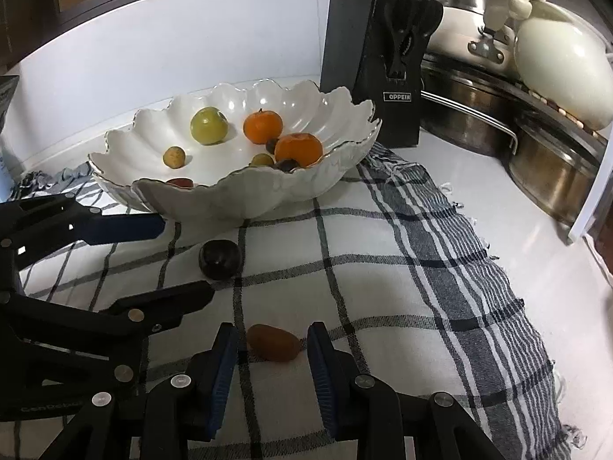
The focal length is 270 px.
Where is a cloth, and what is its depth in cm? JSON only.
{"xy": [400, 306], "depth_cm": 15.3}
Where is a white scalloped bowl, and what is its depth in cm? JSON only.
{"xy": [250, 196], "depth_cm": 16.3}
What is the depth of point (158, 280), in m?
0.18
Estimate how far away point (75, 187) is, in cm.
31.9
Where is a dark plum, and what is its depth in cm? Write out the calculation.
Position in the image: (219, 259)
Opposite edges: (199, 260), (242, 260)
Apparent size = 242 - 199 = 43 px
Physical size ~ 2.8 cm
Distance = focal length * physical size / apparent size = 270 * 2.8 / 43 = 17.6 cm
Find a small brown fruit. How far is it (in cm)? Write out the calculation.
Position in the image: (273, 342)
Opposite edges: (268, 361), (278, 327)
Apparent size = sqrt((278 - 268)**2 + (361 - 327)**2) = 35 px
Physical size ~ 1.9 cm
Distance = focal length * physical size / apparent size = 270 * 1.9 / 35 = 14.7 cm
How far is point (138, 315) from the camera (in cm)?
10.1
